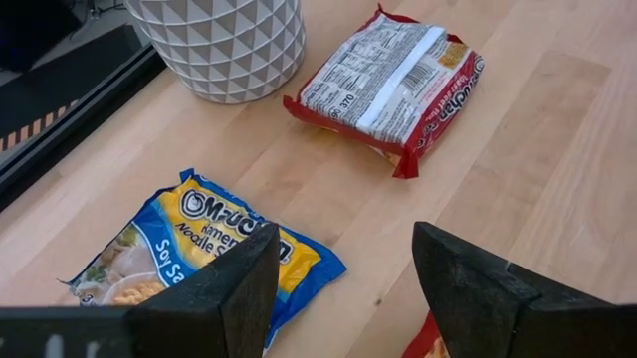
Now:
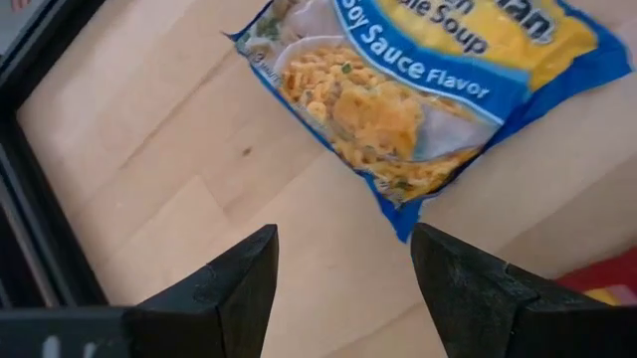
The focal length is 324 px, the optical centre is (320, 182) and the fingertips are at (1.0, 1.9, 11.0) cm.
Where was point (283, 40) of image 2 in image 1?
[109, 281]
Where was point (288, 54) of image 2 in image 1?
[113, 291]
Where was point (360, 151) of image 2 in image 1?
out of view
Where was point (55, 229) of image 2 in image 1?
out of view
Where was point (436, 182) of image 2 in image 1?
out of view
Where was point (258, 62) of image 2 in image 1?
[87, 301]
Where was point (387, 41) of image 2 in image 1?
[183, 275]
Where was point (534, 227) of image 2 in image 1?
out of view
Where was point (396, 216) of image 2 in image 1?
out of view
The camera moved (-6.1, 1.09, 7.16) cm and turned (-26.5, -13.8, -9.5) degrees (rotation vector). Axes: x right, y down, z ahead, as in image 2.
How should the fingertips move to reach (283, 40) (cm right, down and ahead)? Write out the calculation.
In image 1: (109, 281)
Lens distortion: small
With the camera's turn undone = (109, 281) rotated by (26.5, 13.8, 9.5) degrees = (209, 99)
Shift in x = 209 - 283 = -74 px
Pixels from centre = 209 - 320 = -111 px
Depth = (focal length × move right - pixels from centre × move ahead) / shift = (324 × (-6.1) - (-111) × 7.16) / (-74) = (-1976.4 - (-794.76)) / (-74) = -1181.64 / (-74) = 16.0 cm
Right of the camera = (x - centre x) × depth / focal length = (283 - 320) × 16.0 / 324 = -1.8 cm
Down from the camera = (y - centre y) × depth / focal length = (40 - 182) × 16.0 / 324 = -7.0 cm
Offset = (right, down, depth) - fingertips = (-1.8, -7.0, 16.0) - (1.0, 1.9, 11.0) = (-2.8, -8.9, 5.0) cm
Is that point where the fingertips would close? no
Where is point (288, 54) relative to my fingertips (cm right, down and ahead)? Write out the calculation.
In image 1: (113, 291)
Lens distortion: small
With the camera's turn undone = (113, 291) rotated by (26.5, 13.8, 9.5) degrees = (212, 109)
Shift in x = 212 - 288 = -76 px
Pixels from centre = 212 - 320 = -108 px
Depth = (focal length × move right - pixels from centre × move ahead) / shift = (324 × (-6.1) - (-108) × 7.16) / (-76) = (-1976.4 - (-773.28)) / (-76) = -1203.12 / (-76) = 15.8 cm
Right of the camera = (x - centre x) × depth / focal length = (288 - 320) × 15.8 / 324 = -1.6 cm
Down from the camera = (y - centre y) × depth / focal length = (54 - 182) × 15.8 / 324 = -6.2 cm
Offset = (right, down, depth) - fingertips = (-1.6, -6.2, 15.8) - (1.0, 1.9, 11.0) = (-2.6, -8.1, 4.8) cm
Is that point where the fingertips would close? no
